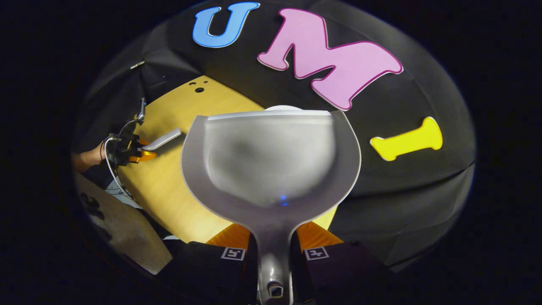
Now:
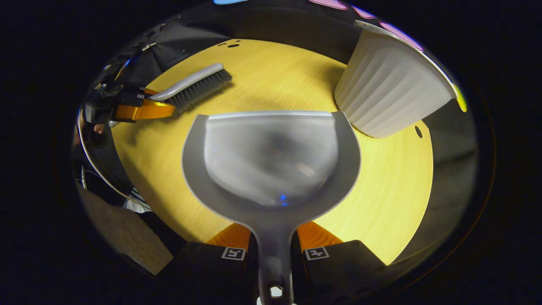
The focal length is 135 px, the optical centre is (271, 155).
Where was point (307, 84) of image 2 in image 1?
hidden
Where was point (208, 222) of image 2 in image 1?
[170, 213]
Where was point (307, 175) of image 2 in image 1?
moved
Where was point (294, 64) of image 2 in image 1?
hidden
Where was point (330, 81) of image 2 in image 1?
hidden
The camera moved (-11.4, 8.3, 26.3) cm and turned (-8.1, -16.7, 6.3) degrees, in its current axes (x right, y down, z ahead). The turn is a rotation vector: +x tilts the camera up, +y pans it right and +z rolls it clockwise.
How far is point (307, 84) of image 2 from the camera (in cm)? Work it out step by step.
Same point in image 1: hidden, so can't triangulate
Estimated depth ≈ 24.2 cm
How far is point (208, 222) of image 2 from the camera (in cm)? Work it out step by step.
Same point in image 1: (170, 213)
Lens distortion: too large to triangulate
Estimated depth ≈ 15.3 cm
